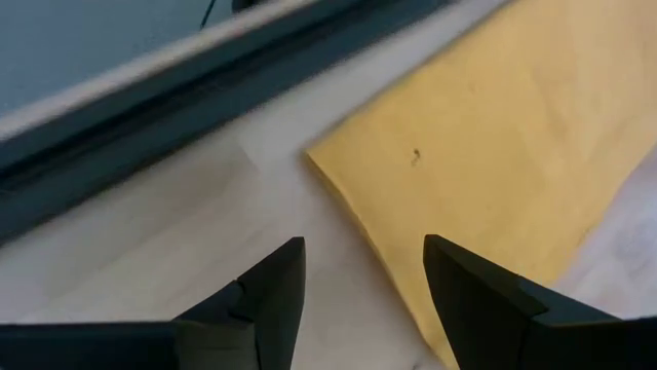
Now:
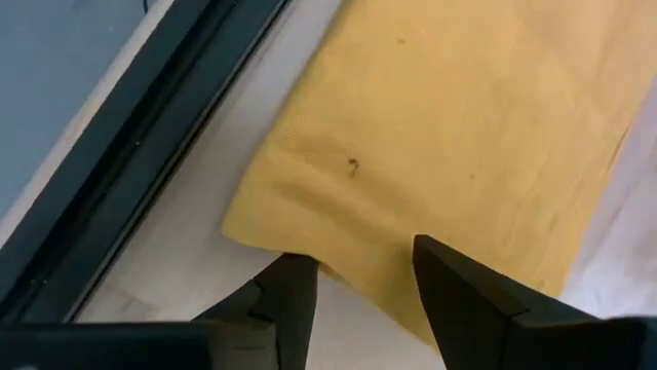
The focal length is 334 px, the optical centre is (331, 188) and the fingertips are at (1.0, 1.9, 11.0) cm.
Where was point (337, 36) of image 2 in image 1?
[433, 66]
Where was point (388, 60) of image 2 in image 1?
[461, 96]
